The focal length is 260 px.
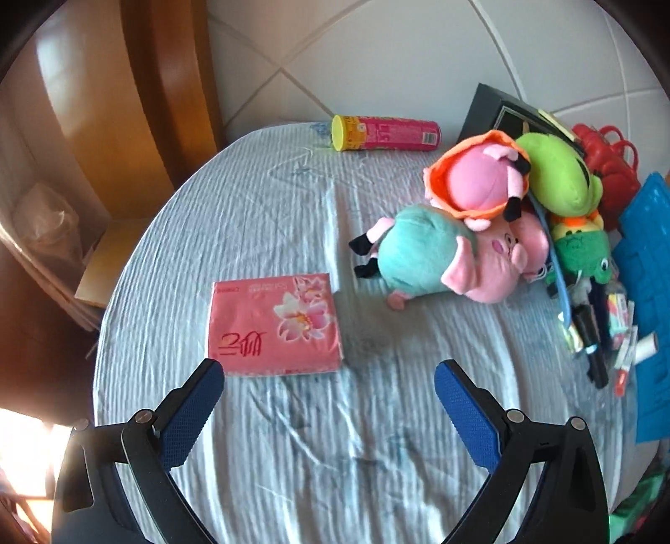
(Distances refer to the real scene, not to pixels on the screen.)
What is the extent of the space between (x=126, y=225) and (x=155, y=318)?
54.0cm

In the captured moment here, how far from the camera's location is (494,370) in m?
0.252

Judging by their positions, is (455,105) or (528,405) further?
(455,105)

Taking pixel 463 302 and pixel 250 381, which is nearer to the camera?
pixel 250 381

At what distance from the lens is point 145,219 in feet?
1.904

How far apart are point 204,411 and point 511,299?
1.233ft

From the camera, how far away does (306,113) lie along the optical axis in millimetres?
492

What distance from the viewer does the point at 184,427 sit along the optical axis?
0.071 m

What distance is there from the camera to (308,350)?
0.678 ft

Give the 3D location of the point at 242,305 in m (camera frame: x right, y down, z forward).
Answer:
(-0.078, 0.017, 0.220)

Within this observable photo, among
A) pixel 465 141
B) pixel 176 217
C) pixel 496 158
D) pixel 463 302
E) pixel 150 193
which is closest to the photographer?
pixel 496 158

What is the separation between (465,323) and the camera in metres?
0.281

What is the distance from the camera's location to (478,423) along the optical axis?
68 millimetres

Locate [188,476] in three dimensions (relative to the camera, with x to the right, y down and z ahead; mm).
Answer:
(-143, 193, 178)

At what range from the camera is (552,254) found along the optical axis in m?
0.270

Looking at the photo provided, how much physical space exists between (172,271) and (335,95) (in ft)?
1.563

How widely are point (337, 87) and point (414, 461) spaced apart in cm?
64.3

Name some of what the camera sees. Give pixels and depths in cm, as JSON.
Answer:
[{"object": "pink tube", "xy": [385, 133], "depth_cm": 39.5}, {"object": "pink tissue pack", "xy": [274, 324], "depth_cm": 21.4}, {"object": "pink pig", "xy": [468, 260], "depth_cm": 23.3}]
